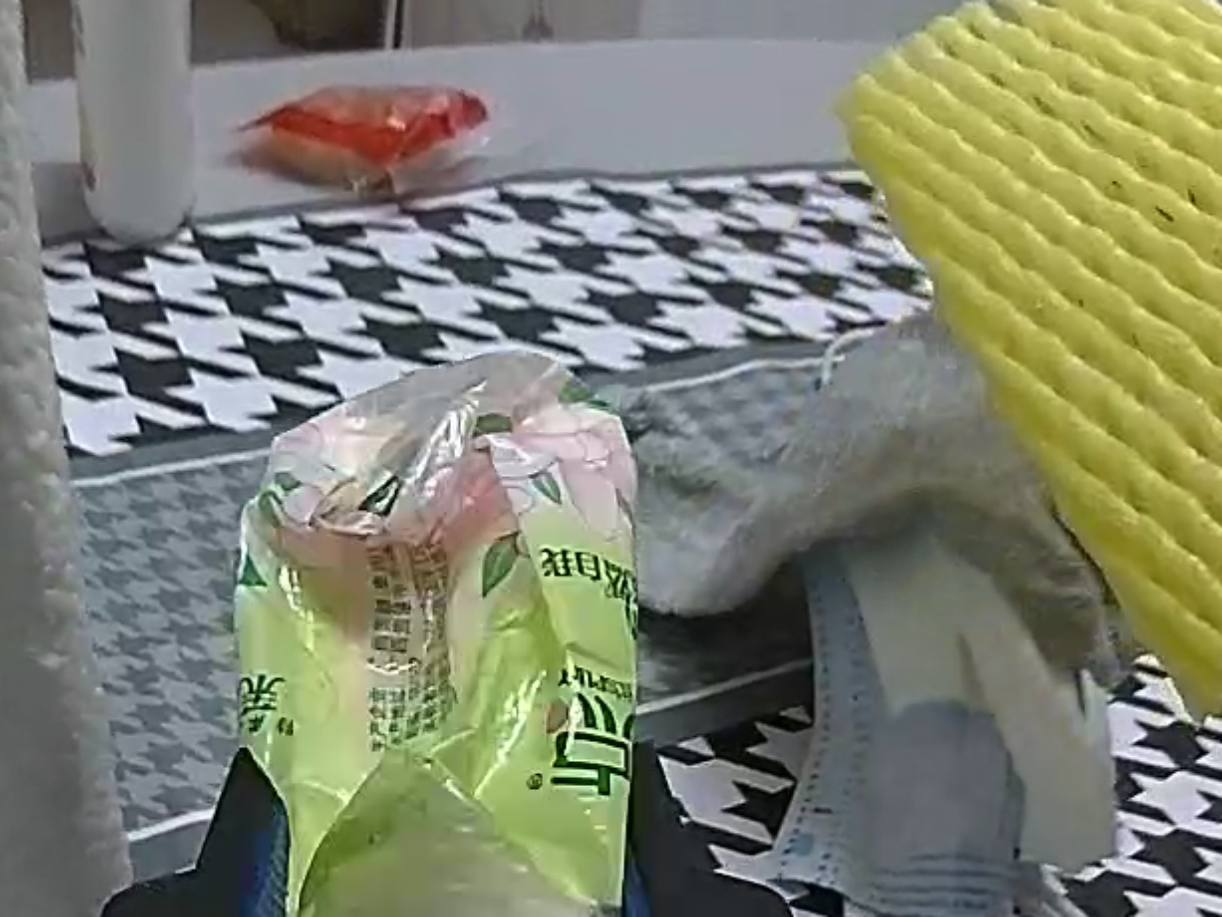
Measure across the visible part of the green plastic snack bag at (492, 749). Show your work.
Real size: about 3.7 cm
Edge pixels: (248, 749), (628, 749)
Apparent size = 628 - 248 = 380 px
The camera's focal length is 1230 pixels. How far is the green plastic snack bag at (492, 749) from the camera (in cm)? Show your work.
Depth = focal length * real size / apparent size = 1230 * 3.7 / 380 = 12.0 cm
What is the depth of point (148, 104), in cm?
36.5
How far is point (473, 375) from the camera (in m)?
0.144
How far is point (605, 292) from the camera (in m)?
0.387
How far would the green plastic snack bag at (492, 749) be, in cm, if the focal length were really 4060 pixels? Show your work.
Depth = focal length * real size / apparent size = 4060 * 3.7 / 380 = 39.5 cm
